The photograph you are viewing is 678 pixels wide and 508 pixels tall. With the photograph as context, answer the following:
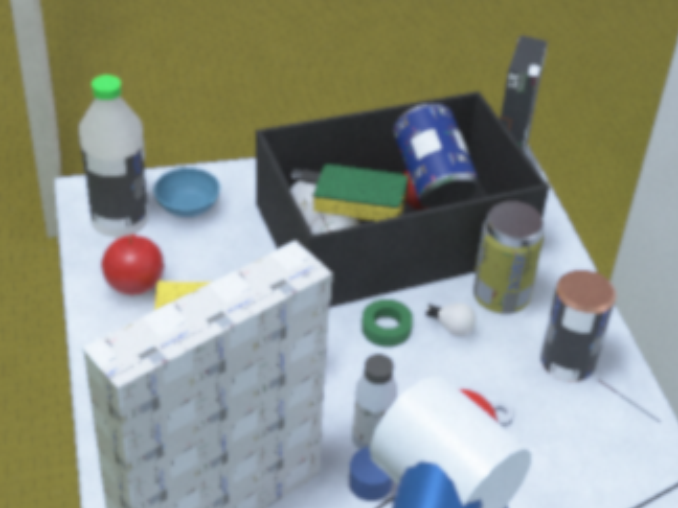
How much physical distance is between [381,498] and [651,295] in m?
0.769

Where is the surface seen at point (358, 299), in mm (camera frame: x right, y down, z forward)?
(25, 54, 1388)

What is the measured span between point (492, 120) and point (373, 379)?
45.4 centimetres

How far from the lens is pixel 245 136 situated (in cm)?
289.9

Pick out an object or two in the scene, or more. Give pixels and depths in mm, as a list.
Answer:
- sponge (358, 193): 1372 mm
- jar (509, 258): 1312 mm
- bottle (114, 162): 1368 mm

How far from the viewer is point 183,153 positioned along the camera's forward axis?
284.1cm

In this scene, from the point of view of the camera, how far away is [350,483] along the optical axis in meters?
1.192

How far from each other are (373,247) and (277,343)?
336mm

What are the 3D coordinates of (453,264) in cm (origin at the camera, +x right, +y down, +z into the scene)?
(13.8, 1.3, 140.5)

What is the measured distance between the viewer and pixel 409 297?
4.583ft

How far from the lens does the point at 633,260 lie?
72.57 inches

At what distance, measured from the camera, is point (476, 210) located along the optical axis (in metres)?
1.353

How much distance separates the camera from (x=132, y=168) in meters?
1.388

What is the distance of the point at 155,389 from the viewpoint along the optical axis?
3.112 feet
